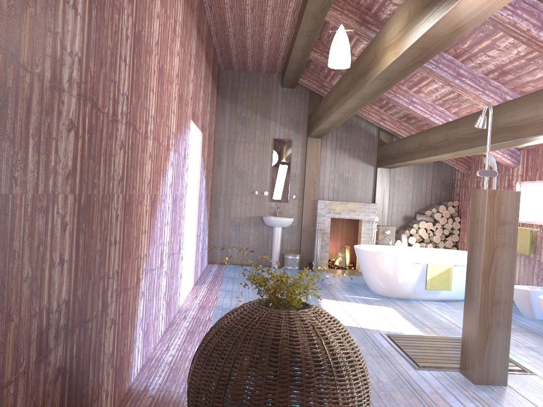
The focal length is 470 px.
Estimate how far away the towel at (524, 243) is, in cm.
648.2
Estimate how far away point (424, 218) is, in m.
8.631
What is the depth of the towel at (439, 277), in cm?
630.6
